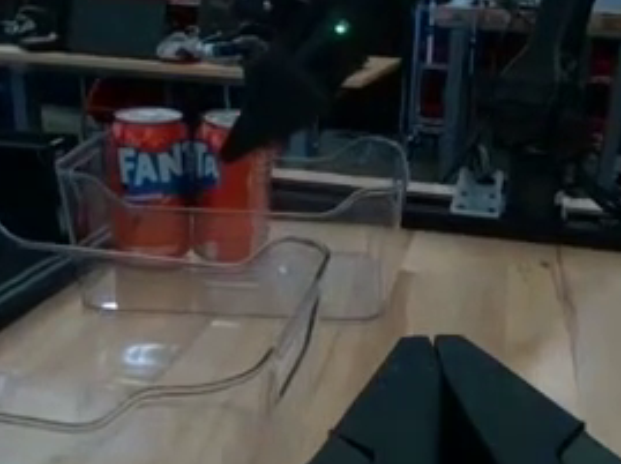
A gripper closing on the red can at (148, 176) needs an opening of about 0.06 m.
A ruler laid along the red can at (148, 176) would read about 0.12 m.
